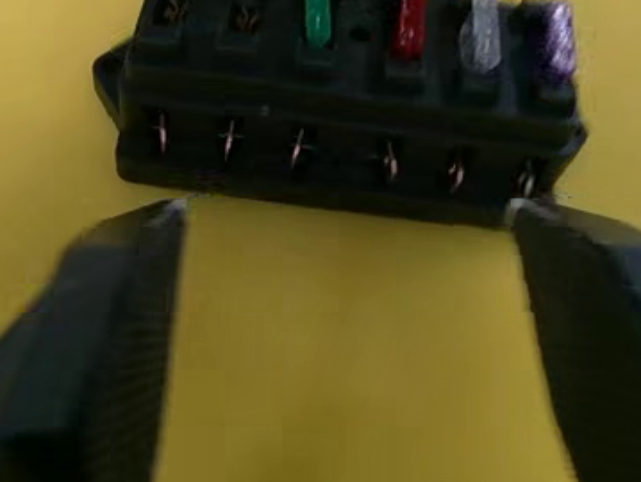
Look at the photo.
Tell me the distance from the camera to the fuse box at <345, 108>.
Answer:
~135 millimetres
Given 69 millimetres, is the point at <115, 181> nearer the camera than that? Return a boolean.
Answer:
false
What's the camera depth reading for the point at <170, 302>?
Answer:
~84 millimetres
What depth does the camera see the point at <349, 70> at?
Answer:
~136 millimetres
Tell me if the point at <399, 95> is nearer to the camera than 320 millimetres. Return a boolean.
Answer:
true
